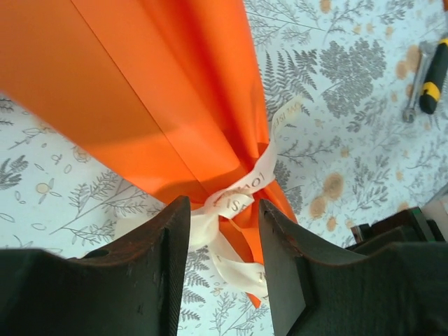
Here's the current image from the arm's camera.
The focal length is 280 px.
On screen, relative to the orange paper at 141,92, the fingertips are lower.
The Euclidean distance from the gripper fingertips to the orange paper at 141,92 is 0.098 m.
